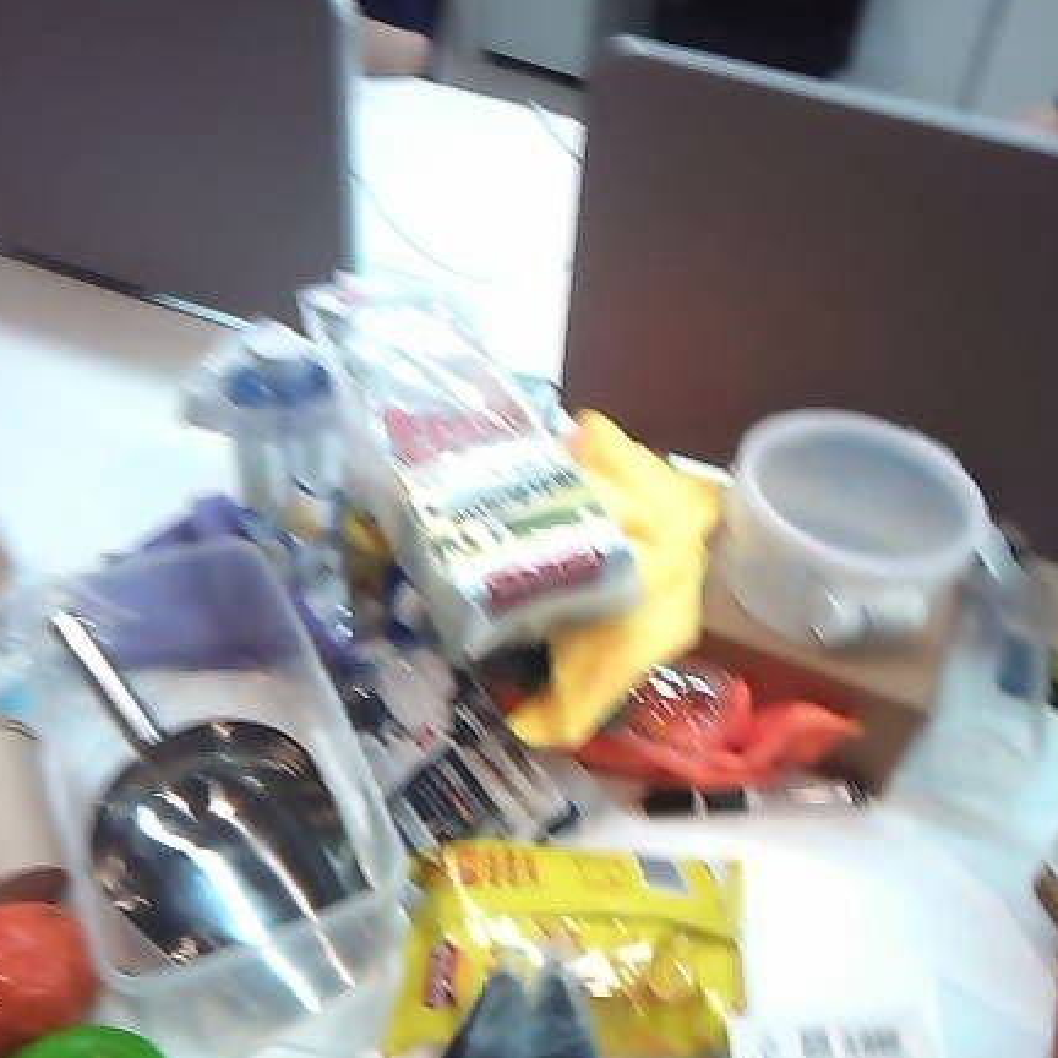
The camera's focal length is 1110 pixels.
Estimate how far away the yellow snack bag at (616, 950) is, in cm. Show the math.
Physical span ≈ 17.3 cm
Endpoints: (406, 947), (737, 952)
Span in the image = √((737 - 406)² + (952 - 947)²) = 331 px
Distance from the camera = focal length × physical span / span in the image = 1110 × 17.3 / 331 = 58.0 cm
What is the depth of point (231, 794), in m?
0.619
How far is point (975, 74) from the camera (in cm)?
348.3
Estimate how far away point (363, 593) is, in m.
0.782
